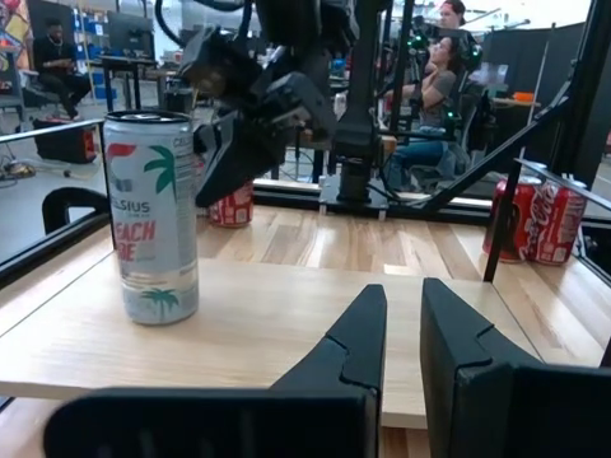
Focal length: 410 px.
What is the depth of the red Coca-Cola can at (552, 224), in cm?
62.5
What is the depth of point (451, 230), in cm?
73.5
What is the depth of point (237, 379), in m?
0.283
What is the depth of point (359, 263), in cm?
57.7
